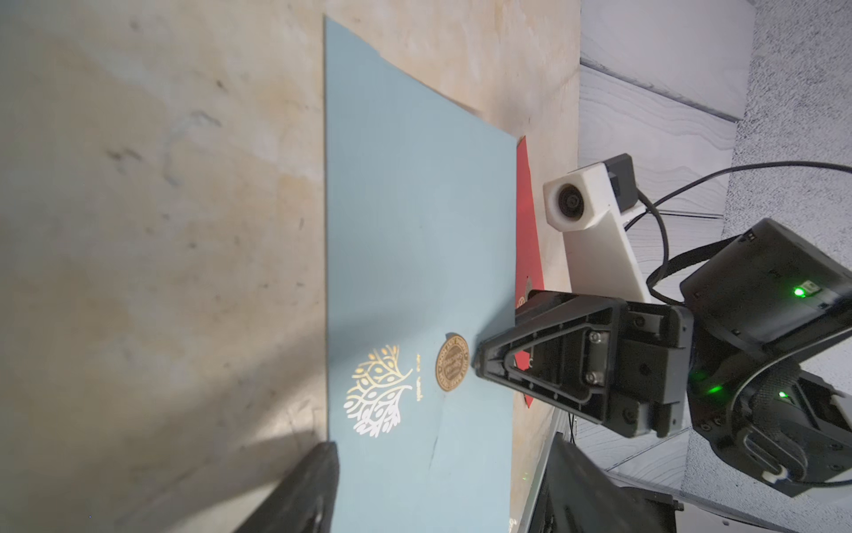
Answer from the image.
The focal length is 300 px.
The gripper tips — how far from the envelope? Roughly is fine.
7 centimeters
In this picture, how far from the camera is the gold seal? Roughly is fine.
14 centimeters
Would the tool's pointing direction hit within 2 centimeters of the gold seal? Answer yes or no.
yes
